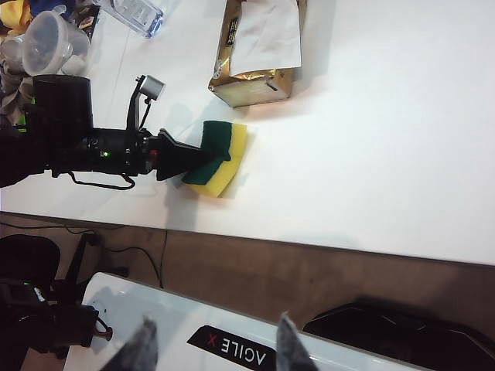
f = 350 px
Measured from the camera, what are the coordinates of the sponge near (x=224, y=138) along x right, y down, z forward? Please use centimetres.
-3.6, -6.0, 46.0

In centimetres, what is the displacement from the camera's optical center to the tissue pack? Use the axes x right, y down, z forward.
-0.2, -11.7, 43.0

